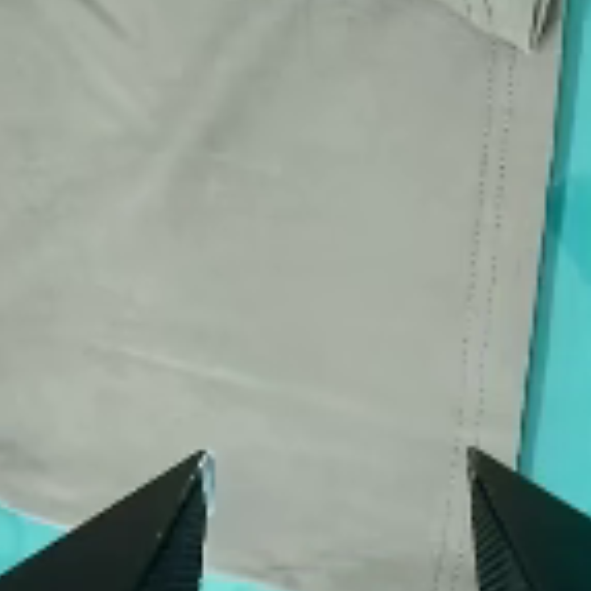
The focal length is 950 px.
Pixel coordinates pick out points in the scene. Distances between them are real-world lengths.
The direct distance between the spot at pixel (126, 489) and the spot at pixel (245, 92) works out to 0.17 metres.
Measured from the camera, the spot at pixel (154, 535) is 0.13 metres away.
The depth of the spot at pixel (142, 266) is 0.37 metres.
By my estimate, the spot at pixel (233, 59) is 0.34 metres from the camera.
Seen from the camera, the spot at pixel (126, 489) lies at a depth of 0.38 metres.
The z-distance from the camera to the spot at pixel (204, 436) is 0.37 metres.
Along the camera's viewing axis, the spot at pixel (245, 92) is 0.34 metres out.
